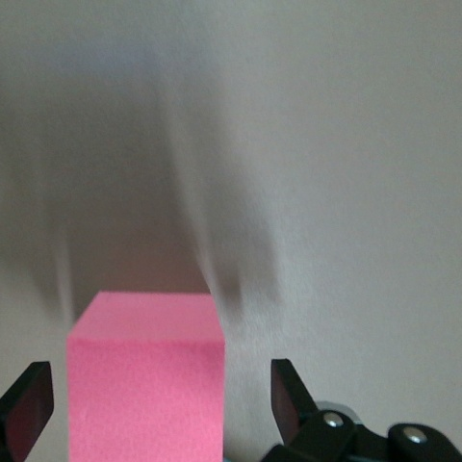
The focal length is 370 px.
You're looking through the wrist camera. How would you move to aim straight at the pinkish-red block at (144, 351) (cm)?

left by 0.5 cm; up by 1.9 cm

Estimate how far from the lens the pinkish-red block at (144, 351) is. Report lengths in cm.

about 13.6 cm

